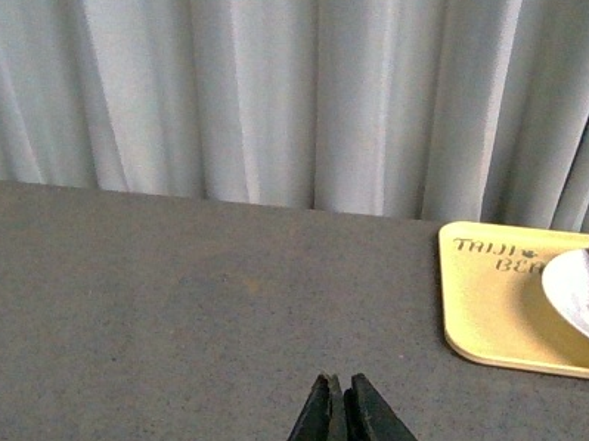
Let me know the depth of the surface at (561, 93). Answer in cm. It's roughly 59.2 cm from the lens.
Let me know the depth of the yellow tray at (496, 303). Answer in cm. It's roughly 53.5 cm from the lens.
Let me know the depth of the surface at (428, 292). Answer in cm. It's roughly 55.3 cm from the lens.
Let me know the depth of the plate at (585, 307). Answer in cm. It's roughly 50.7 cm from the lens.
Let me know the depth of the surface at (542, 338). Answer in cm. It's roughly 49.0 cm from the lens.
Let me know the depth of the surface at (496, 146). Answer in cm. It's roughly 65.8 cm from the lens.
